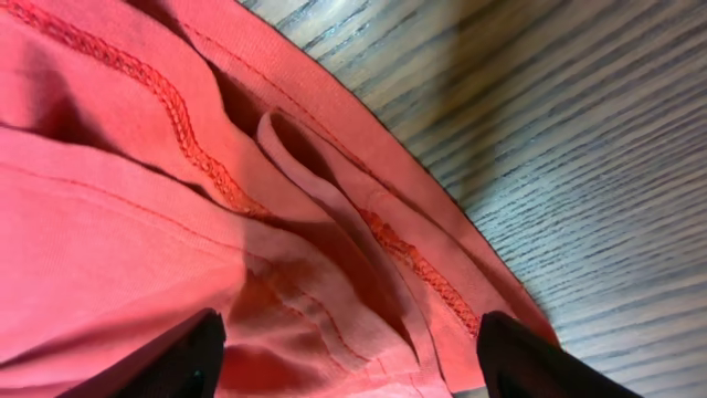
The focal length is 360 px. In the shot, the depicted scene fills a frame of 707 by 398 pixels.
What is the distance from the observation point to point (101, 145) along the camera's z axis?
0.358 feet

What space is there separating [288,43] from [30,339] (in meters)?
0.170

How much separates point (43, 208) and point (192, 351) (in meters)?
0.088

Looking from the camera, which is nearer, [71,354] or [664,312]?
[664,312]

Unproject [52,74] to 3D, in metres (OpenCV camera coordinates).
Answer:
(-0.084, -0.035, 0.100)

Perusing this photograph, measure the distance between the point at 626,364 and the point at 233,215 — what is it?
0.151 m

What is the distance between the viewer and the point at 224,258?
0.395 ft

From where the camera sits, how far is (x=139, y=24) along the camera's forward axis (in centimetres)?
9.3

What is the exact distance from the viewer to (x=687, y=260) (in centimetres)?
10.5

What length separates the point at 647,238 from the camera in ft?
0.340

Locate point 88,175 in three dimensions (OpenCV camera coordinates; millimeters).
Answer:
(-83, -7, 112)

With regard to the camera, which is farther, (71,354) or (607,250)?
(71,354)

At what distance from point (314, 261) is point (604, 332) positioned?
105mm

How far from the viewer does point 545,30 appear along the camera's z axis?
81 millimetres

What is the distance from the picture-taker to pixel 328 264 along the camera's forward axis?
0.378 feet

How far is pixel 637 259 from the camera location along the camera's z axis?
0.108 metres
